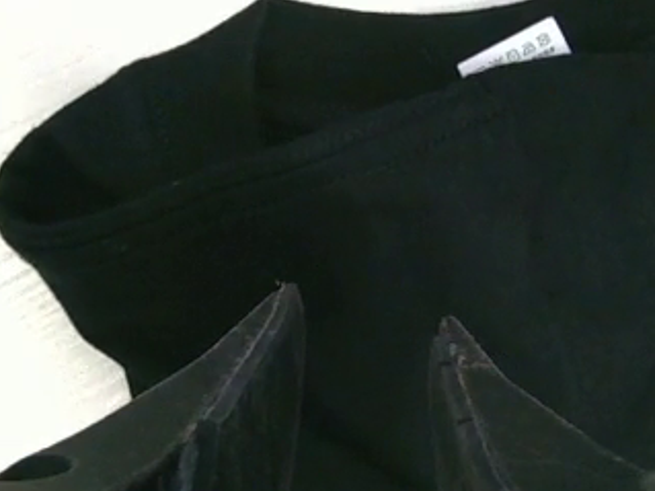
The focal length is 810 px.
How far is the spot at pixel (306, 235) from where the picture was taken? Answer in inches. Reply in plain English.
The spot at pixel (306, 235) sits about 5.9 in away.
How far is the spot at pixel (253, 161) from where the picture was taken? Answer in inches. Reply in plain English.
The spot at pixel (253, 161) sits about 5.5 in away.
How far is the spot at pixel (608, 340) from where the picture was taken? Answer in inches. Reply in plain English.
The spot at pixel (608, 340) sits about 7.6 in away.
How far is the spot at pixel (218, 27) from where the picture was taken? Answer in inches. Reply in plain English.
The spot at pixel (218, 27) sits about 6.8 in away.
